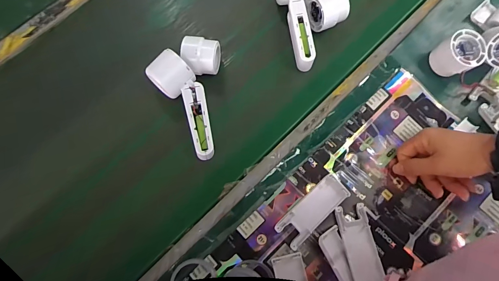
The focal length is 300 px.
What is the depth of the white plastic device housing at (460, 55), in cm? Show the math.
Edge pixels: (429, 65), (484, 40)
Real span ≈ 8.7 cm
Span in pixels = √((484 - 429)² + (65 - 40)²) = 60 px
Depth = focal length × real span / span in pixels = 300 × 8.7 / 60 = 43.5 cm
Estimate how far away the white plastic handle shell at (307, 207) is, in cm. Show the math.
Edge pixels: (334, 174), (277, 232)
Real span ≈ 10.7 cm
Span in pixels = √((334 - 277)² + (232 - 174)²) = 81 px
Depth = focal length × real span / span in pixels = 300 × 10.7 / 81 = 39.6 cm
